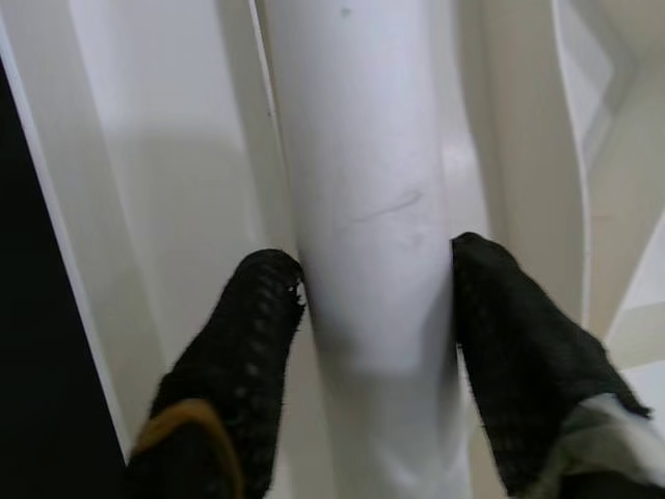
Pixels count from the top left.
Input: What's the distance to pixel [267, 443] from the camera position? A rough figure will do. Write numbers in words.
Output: six centimetres
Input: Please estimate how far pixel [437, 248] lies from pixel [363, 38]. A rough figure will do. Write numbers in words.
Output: four centimetres
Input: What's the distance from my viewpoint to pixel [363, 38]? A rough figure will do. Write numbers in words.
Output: seven centimetres
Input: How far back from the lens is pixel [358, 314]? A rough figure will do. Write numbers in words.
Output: eight centimetres
